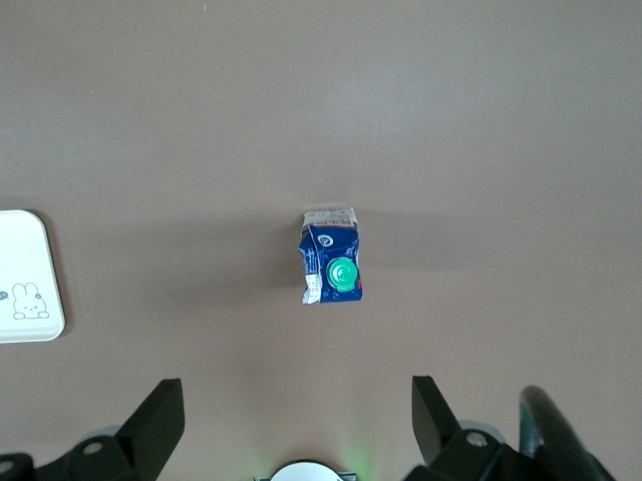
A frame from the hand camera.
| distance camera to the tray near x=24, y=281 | 63 centimeters. |
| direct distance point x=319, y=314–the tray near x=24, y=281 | 48 centimeters. |
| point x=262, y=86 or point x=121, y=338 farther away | Point x=121, y=338. |
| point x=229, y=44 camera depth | 55 centimeters. |
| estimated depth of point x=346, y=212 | 56 centimeters. |
